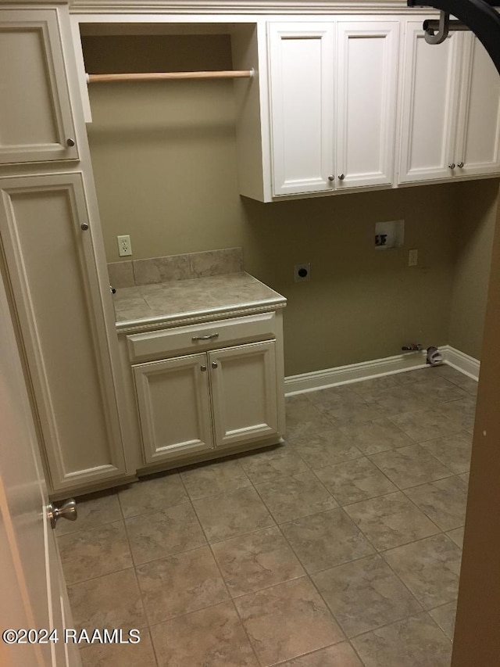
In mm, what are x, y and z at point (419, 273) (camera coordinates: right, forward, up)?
(1166, 3723, 415)

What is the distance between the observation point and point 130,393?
2627 mm

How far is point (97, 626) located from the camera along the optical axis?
78.0 inches

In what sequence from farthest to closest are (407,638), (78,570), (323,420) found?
1. (323,420)
2. (78,570)
3. (407,638)

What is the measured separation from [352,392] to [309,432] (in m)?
0.60

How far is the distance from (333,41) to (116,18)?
104 cm

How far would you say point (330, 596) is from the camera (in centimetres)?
206

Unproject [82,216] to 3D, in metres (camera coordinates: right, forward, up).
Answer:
(-0.69, 2.21, 0.48)

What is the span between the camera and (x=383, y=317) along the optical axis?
3.73 metres

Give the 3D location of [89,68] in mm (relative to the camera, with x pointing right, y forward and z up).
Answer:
(-787, 2646, 1298)

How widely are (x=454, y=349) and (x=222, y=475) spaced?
208 cm

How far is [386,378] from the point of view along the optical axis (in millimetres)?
3807

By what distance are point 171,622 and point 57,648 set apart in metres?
1.23

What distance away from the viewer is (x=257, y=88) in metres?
2.64

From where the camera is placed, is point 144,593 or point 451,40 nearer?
point 144,593

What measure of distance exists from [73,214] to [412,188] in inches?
87.4

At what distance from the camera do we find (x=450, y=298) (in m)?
3.88

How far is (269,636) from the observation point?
192 centimetres

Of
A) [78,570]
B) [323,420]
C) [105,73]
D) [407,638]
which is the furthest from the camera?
[323,420]

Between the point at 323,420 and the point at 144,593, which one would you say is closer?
the point at 144,593

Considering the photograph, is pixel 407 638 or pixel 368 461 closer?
pixel 407 638

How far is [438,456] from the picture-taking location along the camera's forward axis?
291cm

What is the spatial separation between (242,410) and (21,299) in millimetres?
1248
